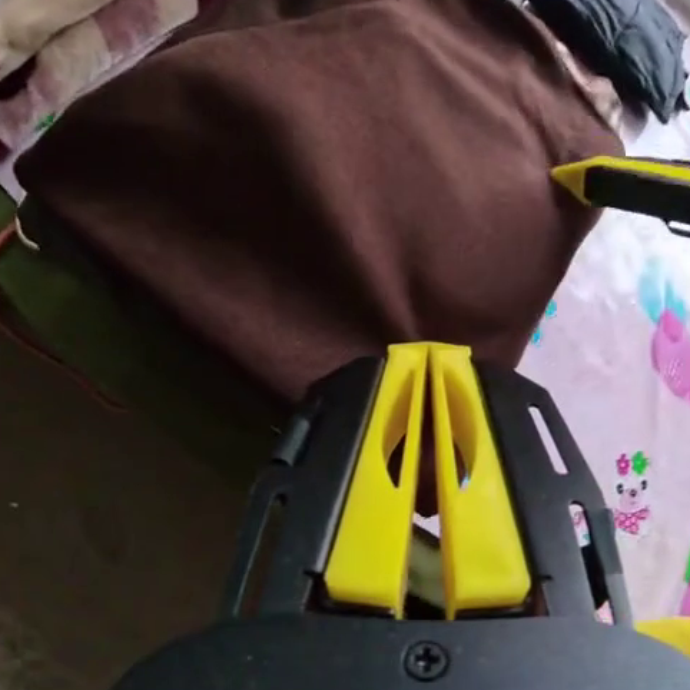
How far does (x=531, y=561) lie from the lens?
0.196 ft

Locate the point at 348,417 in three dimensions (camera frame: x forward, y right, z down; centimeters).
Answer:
(9.5, 0.1, 1.7)

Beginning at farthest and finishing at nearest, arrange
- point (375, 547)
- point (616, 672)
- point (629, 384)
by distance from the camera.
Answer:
point (629, 384) > point (375, 547) > point (616, 672)

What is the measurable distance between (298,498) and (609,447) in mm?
448

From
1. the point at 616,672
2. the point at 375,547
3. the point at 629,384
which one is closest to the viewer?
the point at 616,672

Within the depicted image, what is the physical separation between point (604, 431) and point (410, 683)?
454mm

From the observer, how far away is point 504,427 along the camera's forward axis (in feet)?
0.281

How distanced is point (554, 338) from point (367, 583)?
408mm

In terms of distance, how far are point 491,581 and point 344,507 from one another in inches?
1.23

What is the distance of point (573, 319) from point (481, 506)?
415mm

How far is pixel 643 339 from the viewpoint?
429 mm

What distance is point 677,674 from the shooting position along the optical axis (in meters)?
0.032

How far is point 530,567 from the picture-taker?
59 mm

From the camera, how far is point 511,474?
0.248 ft

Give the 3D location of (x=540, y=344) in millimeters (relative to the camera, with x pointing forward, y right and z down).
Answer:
(394, 205, -2)

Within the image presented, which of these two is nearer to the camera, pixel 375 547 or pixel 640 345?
pixel 375 547

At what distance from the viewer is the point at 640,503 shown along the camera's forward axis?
0.387 m

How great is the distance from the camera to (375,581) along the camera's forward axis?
6.2 centimetres

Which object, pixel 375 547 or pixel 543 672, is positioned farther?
pixel 375 547

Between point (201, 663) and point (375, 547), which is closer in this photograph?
point (201, 663)

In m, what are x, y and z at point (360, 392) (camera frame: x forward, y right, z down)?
(0.102, 0.004, 0.012)

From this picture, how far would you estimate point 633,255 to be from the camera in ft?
1.485
